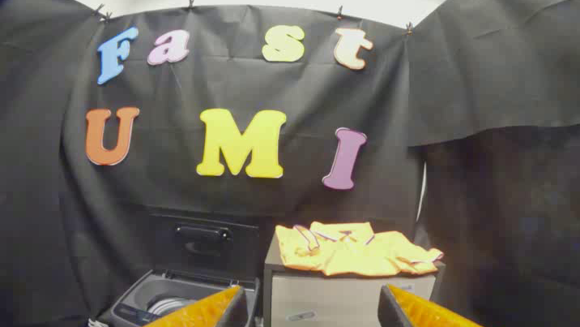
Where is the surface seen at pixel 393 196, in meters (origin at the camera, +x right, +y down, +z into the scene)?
(0.447, 0.161, 1.064)

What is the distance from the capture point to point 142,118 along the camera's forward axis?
3.259 ft

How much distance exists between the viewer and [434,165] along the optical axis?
95.8 cm

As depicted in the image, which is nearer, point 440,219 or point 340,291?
point 340,291

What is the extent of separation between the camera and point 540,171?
440 millimetres

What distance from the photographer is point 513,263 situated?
485 mm

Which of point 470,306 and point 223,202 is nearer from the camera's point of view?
point 470,306

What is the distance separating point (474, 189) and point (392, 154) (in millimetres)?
427

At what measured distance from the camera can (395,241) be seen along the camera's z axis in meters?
0.607

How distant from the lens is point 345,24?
1131 millimetres

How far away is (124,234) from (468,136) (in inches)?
58.47

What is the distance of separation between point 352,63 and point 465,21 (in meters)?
0.582

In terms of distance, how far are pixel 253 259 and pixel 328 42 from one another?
43.35 inches

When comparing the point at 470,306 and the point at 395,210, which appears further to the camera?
the point at 395,210

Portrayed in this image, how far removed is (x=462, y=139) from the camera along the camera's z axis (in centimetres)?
78.8

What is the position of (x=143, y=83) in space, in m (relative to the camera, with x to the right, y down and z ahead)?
(-0.666, -0.429, 0.989)

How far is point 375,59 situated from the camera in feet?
3.704

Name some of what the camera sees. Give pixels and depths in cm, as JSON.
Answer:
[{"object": "washing machine", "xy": [173, 303], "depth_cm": 64.8}, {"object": "clothes", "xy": [357, 249], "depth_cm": 54.3}]
